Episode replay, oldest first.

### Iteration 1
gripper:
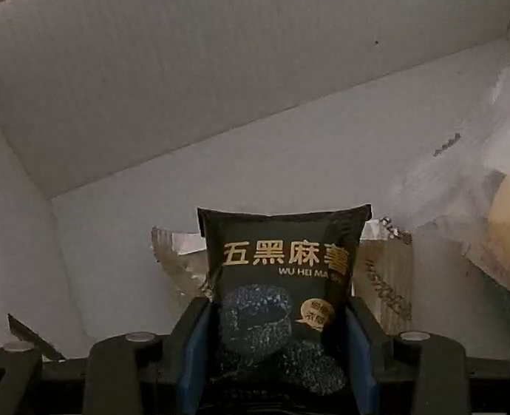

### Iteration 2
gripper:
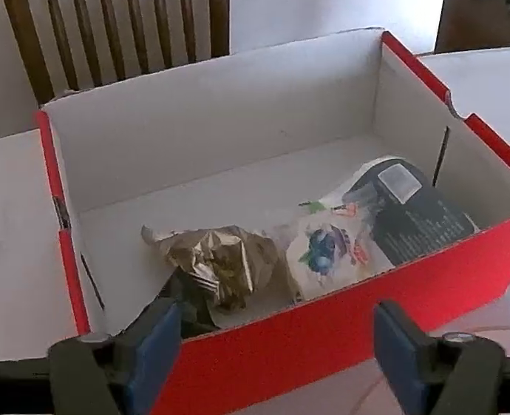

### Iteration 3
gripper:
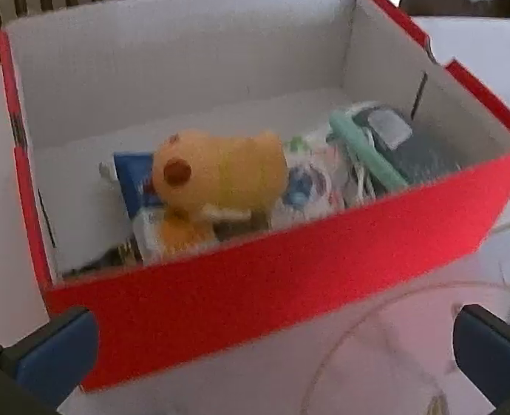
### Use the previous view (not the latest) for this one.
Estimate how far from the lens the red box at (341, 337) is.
around 30.0 centimeters

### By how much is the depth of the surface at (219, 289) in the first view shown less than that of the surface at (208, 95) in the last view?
29.1 centimeters

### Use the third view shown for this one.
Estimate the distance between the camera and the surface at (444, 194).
around 27.4 centimeters

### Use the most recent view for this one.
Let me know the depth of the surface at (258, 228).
around 30.5 centimeters

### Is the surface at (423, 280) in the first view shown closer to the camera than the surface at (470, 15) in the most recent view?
yes

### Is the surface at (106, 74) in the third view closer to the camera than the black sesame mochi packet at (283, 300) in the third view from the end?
no

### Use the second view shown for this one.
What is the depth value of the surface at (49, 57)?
around 101.3 centimeters

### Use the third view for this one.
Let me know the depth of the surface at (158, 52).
around 38.5 centimeters

